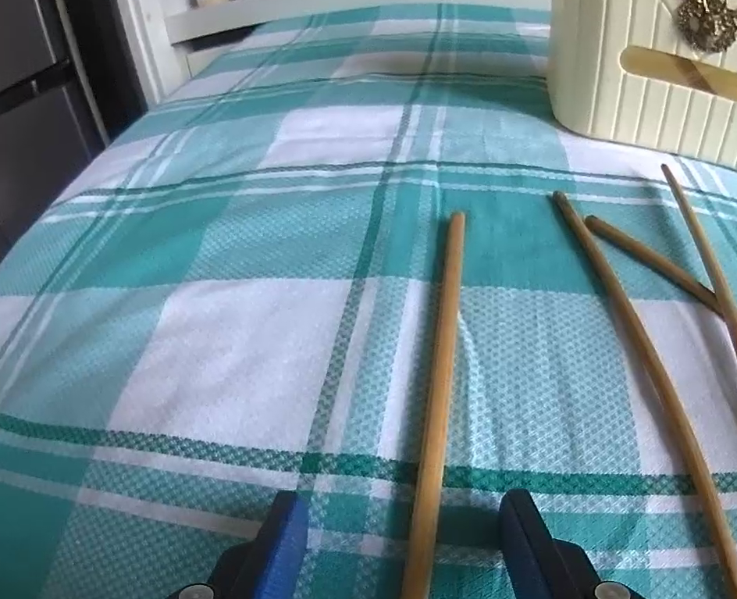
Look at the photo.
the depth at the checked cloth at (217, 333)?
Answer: approx. 0.177 meters
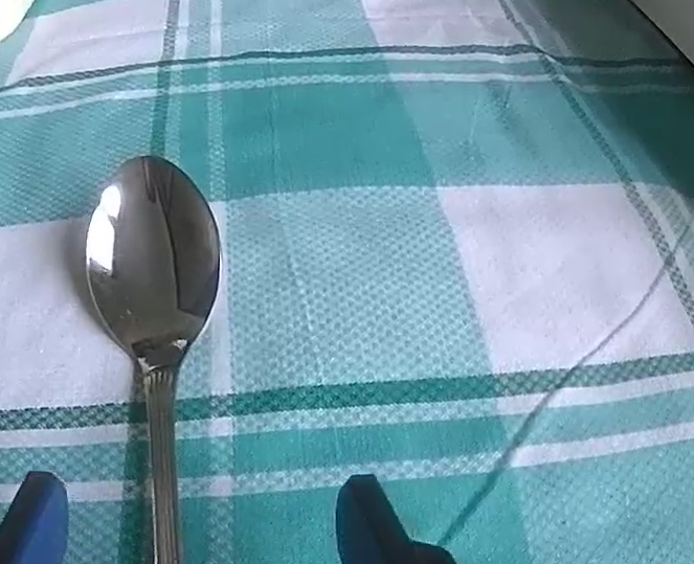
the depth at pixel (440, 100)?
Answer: approx. 0.262 meters
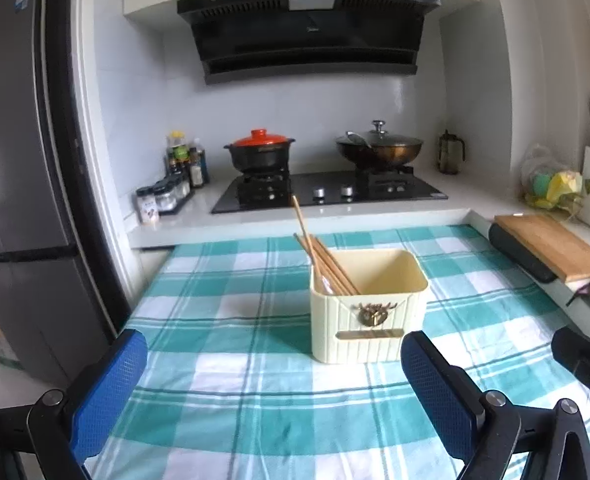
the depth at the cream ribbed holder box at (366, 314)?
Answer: approx. 0.379 meters
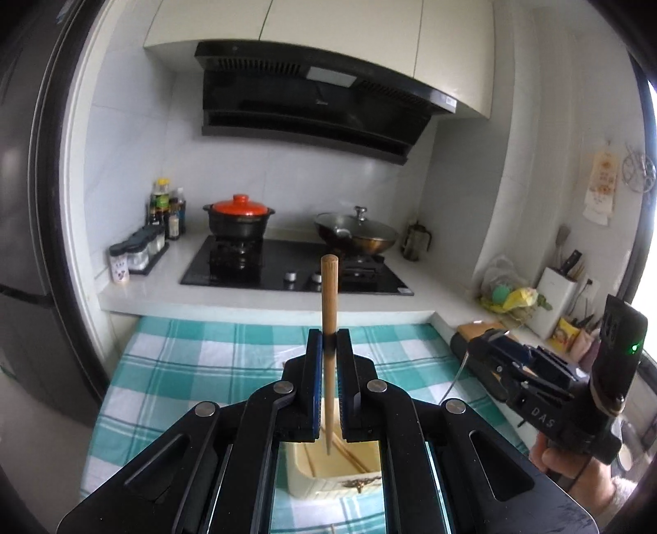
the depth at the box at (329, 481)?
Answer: approx. 0.225 meters
